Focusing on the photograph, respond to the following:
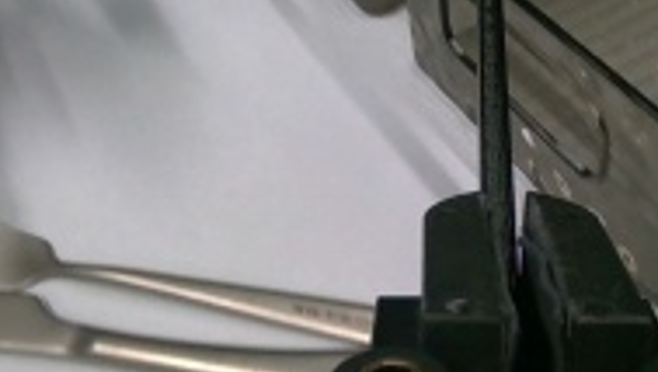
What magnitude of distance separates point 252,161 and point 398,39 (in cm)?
8.3

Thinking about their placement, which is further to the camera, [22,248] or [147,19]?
[147,19]

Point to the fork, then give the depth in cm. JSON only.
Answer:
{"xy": [109, 272], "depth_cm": 27.1}

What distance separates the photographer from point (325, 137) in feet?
0.963

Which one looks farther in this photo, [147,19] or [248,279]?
[147,19]

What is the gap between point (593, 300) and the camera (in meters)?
0.072

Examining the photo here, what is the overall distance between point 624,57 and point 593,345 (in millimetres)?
248

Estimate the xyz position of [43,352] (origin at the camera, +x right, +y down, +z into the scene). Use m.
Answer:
(-0.090, 0.054, 0.254)

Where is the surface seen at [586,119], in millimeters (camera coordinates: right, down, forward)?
(72, -19, 205)

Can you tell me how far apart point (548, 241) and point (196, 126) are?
0.784 ft

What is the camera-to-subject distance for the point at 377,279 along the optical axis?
248 mm

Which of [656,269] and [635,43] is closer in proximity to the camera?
[656,269]

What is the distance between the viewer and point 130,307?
26.1cm

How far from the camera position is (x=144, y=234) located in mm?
281

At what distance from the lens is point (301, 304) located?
0.246m

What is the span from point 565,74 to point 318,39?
14.9 centimetres

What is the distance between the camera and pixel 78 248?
0.283m

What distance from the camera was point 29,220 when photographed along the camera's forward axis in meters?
0.297
